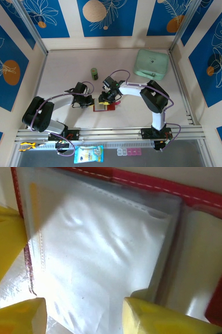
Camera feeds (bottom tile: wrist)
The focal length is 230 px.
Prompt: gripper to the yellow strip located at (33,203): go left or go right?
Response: left

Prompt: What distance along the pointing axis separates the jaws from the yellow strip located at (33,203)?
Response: 0.031 m

